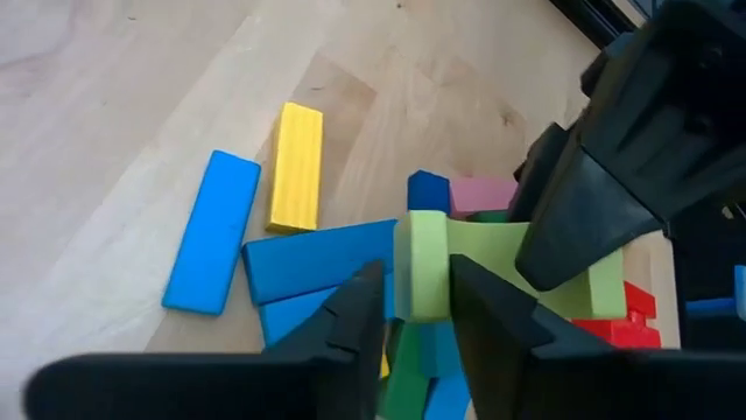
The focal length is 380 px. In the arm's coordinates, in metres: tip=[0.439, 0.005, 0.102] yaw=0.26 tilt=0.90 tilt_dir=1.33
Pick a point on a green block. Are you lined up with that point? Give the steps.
Green block: pixel (427, 266)
Where the gripper would land, going straight down: (411, 279)
Error right in the image ~ -0.002 m
Error up in the image ~ 0.001 m
Image right, in the arm's axes = (cos(yaw), sin(yaw)) = (cos(0.26), sin(0.26)) = (0.966, 0.257)
Image up, in the arm's axes = (-sin(yaw), cos(yaw)) = (-0.257, 0.966)
Move = error right * image right + error up * image up = -0.002 * (0.966, 0.257) + 0.001 * (-0.257, 0.966) = (-0.002, 0.000) m
Goal = tip + move = (0.439, 0.005) + (-0.002, 0.000) = (0.437, 0.005) m
Distance to move = sqrt((-0.002)**2 + 0.000**2) = 0.002 m
Lined up (within 0.02 m)? 0.002 < 0.02, so yes
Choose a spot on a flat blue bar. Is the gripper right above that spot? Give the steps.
Flat blue bar: pixel (211, 246)
Where the gripper would land, going straight down: (411, 279)
Error right in the image ~ -0.045 m
Error up in the image ~ 0.028 m
Image right, in the arm's axes = (cos(yaw), sin(yaw)) = (cos(0.26), sin(0.26)) = (0.966, 0.257)
Image up, in the arm's axes = (-sin(yaw), cos(yaw)) = (-0.257, 0.966)
Move = error right * image right + error up * image up = -0.045 * (0.966, 0.257) + 0.028 * (-0.257, 0.966) = (-0.051, 0.015) m
Goal = tip + move = (0.439, 0.005) + (-0.051, 0.015) = (0.388, 0.020) m
Distance to move = sqrt((-0.051)**2 + 0.015**2) = 0.053 m
Lined up (within 0.02 m)? 0.053 >= 0.02, so no
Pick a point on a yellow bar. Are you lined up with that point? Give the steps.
Yellow bar: pixel (296, 166)
Where the gripper would land, going straight down: (411, 279)
Error right in the image ~ -0.011 m
Error up in the image ~ 0.078 m
Image right, in the arm's axes = (cos(yaw), sin(yaw)) = (cos(0.26), sin(0.26)) = (0.966, 0.257)
Image up, in the arm's axes = (-sin(yaw), cos(yaw)) = (-0.257, 0.966)
Move = error right * image right + error up * image up = -0.011 * (0.966, 0.257) + 0.078 * (-0.257, 0.966) = (-0.031, 0.073) m
Goal = tip + move = (0.439, 0.005) + (-0.031, 0.073) = (0.408, 0.078) m
Distance to move = sqrt((-0.031)**2 + 0.073**2) = 0.079 m
Lined up (within 0.02 m)? 0.079 >= 0.02, so no
